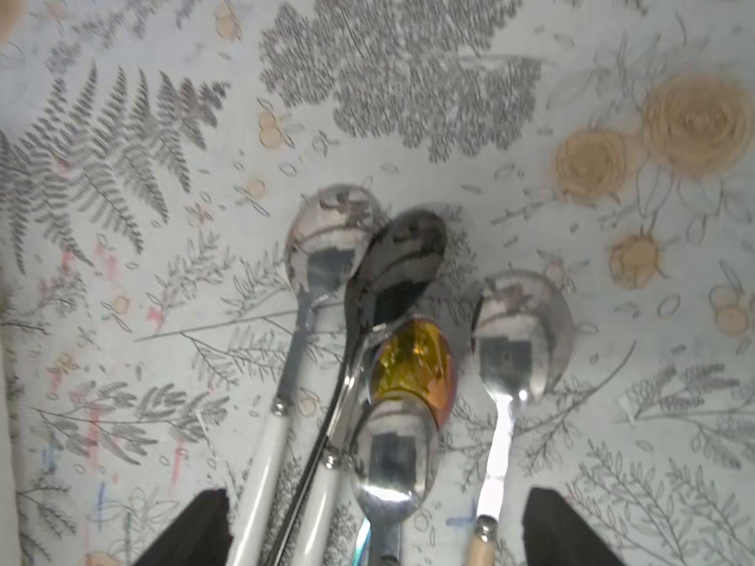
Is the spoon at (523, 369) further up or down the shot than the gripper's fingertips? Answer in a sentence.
The spoon at (523, 369) is further up in the shot.
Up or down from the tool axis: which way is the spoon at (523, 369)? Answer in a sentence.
Move the gripper down.
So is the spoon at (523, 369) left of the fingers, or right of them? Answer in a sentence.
I'm going with right.
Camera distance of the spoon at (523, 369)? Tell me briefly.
Depth: 16.8 centimetres.
